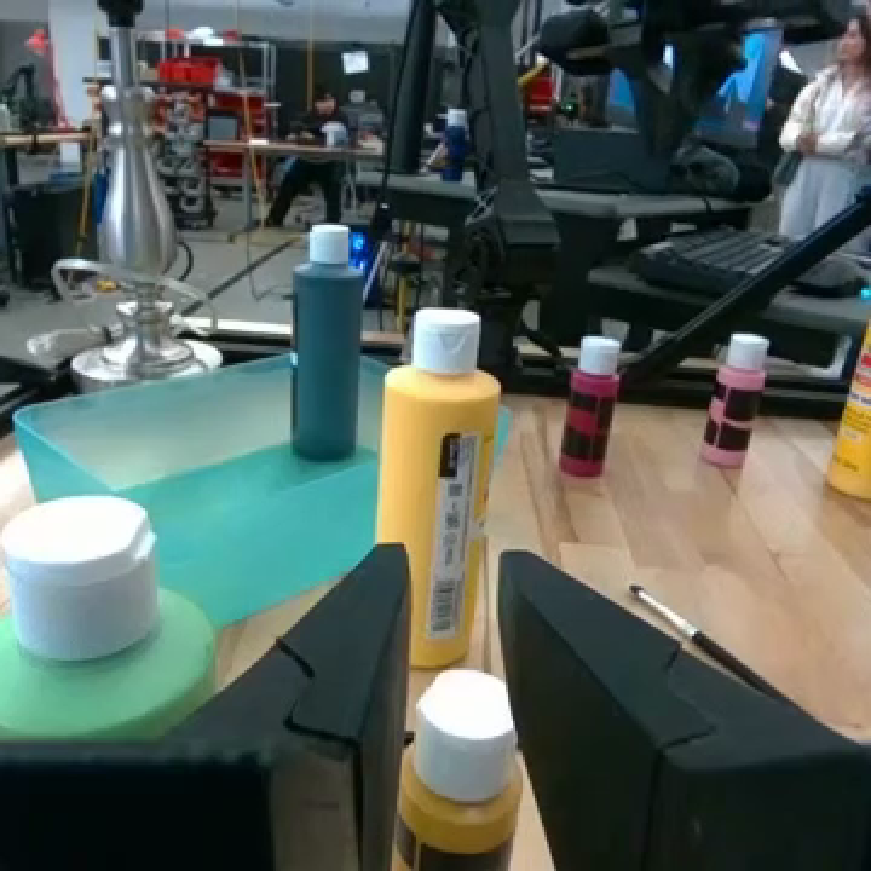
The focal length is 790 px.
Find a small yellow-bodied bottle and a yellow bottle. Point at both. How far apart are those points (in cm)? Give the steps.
Small yellow-bodied bottle: pixel (460, 773), depth ≈ 19.1 cm
Yellow bottle: pixel (439, 390), depth ≈ 32.0 cm
Gap across the image ≈ 10.2 cm
Depth gap = 32.0 - 19.1 = 12.9 cm
Total distance = √(gap across the image² + depth gap²) = √(10.2² + 12.9²) = 16.4 cm
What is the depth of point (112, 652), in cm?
14.5
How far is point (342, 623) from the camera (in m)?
0.081
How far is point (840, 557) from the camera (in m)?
0.488
